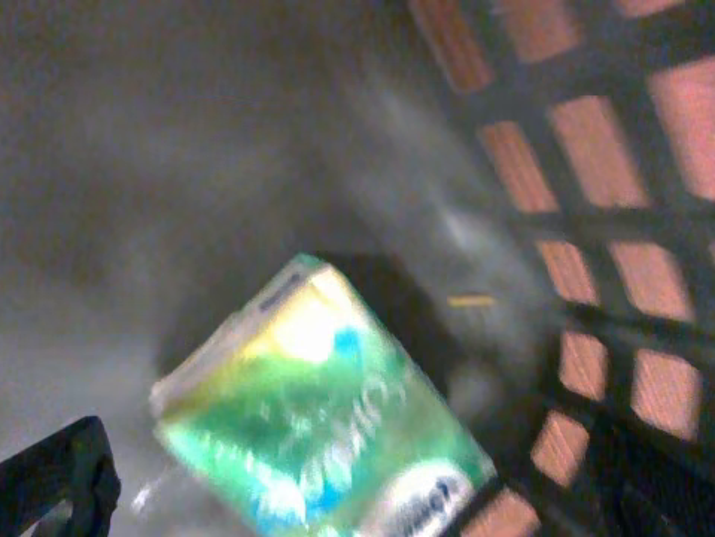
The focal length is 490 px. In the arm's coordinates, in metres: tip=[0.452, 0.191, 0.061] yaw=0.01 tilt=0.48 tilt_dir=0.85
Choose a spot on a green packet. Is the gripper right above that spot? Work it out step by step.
Green packet: pixel (307, 419)
Going straight down, the gripper lands at: (337, 425)
Gap right in the picture ≈ -0.006 m
Gap up in the picture ≈ 0.002 m
Picture right, in the arm's axes = (cos(yaw), sin(yaw)) = (cos(0.01), sin(0.01)) = (1.000, 0.010)
Picture up, in the arm's axes = (-sin(yaw), cos(yaw)) = (-0.010, 1.000)
Move = gap right × picture right + gap up × picture up = -0.006 × (1.000, 0.010) + 0.002 × (-0.010, 1.000) = (-0.006, 0.002) m
New position = tip + move = (0.452, 0.191) + (-0.006, 0.002) = (0.446, 0.193) m
Length of the move = √((-0.006)² + 0.002²) = 0.006 m
Lined up (within 0.02 m)? 0.006 < 0.02, so yes
